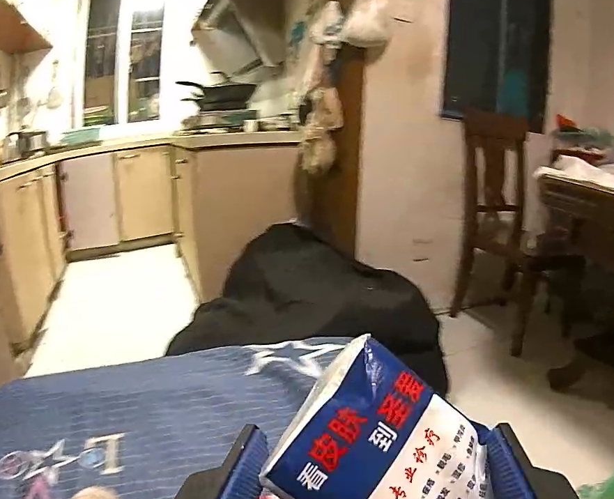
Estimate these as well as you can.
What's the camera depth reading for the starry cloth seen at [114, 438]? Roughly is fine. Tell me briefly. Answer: Maybe 0.4 m.
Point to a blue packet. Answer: [389, 484]
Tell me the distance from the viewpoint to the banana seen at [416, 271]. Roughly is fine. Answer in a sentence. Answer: I don't see the banana anywhere in the frame.
